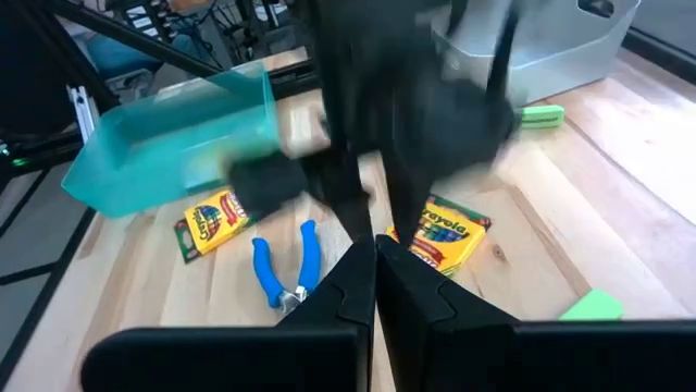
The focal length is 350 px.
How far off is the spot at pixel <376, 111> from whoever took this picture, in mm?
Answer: 185 millimeters
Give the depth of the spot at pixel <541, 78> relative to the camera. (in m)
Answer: 0.391 meters
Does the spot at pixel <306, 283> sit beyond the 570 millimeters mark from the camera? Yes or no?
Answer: No
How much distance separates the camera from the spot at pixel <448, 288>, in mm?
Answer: 71 millimeters
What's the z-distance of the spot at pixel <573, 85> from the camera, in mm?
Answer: 411 millimeters
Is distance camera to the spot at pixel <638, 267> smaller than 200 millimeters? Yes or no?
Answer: No
